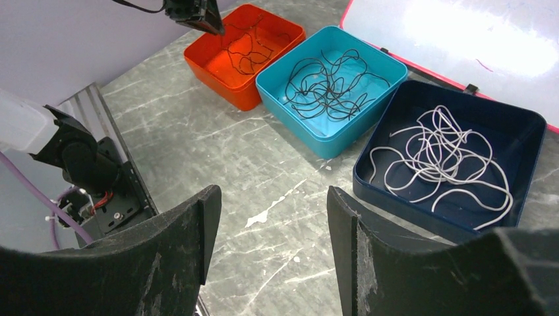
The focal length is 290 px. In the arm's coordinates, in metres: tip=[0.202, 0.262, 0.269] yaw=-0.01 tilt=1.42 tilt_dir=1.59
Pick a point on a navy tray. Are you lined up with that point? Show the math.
Navy tray: pixel (511, 125)
Where the gripper would land if lowered straight down: (319, 273)
Offset right in the image ≈ 0.272 m
Offset up in the image ≈ 0.174 m
Image right, in the arm's axes = (cos(yaw), sin(yaw)) = (cos(-0.01), sin(-0.01)) = (1.000, -0.010)
Image up, in the arm's axes = (-sin(yaw), cos(yaw)) = (0.010, 1.000)
Move = offset right * image right + offset up * image up = 0.272 * (1.000, -0.010) + 0.174 * (0.010, 1.000) = (0.274, 0.171) m
New position = tip + move = (0.202, 0.262) + (0.274, 0.171) = (0.476, 0.433) m
Distance to move = sqrt(0.274^2 + 0.171^2) = 0.323 m
Lined up (within 0.02 m)? 0.323 >= 0.02, so no
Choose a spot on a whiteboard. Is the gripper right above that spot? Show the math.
Whiteboard: pixel (482, 43)
Where the gripper would land if lowered straight down: (319, 273)
Offset right in the image ≈ 0.256 m
Offset up in the image ≈ 0.288 m
Image right, in the arm's axes = (cos(yaw), sin(yaw)) = (cos(-0.01), sin(-0.01)) = (1.000, -0.010)
Image up, in the arm's axes = (-sin(yaw), cos(yaw)) = (0.010, 1.000)
Move = offset right * image right + offset up * image up = 0.256 * (1.000, -0.010) + 0.288 * (0.010, 1.000) = (0.259, 0.285) m
New position = tip + move = (0.202, 0.262) + (0.259, 0.285) = (0.461, 0.547) m
Distance to move = sqrt(0.259^2 + 0.285^2) = 0.385 m
Lined up (within 0.02 m)? 0.385 >= 0.02, so no
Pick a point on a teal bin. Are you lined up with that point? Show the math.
Teal bin: pixel (336, 136)
Where the gripper would land if lowered straight down: (319, 273)
Offset right in the image ≈ 0.038 m
Offset up in the image ≈ 0.170 m
Image right, in the arm's axes = (cos(yaw), sin(yaw)) = (cos(-0.01), sin(-0.01)) = (1.000, -0.010)
Image up, in the arm's axes = (-sin(yaw), cos(yaw)) = (0.010, 1.000)
Move = offset right * image right + offset up * image up = 0.038 * (1.000, -0.010) + 0.170 * (0.010, 1.000) = (0.040, 0.170) m
New position = tip + move = (0.202, 0.262) + (0.040, 0.170) = (0.242, 0.432) m
Distance to move = sqrt(0.040^2 + 0.170^2) = 0.175 m
Lined up (within 0.02 m)? 0.175 >= 0.02, so no
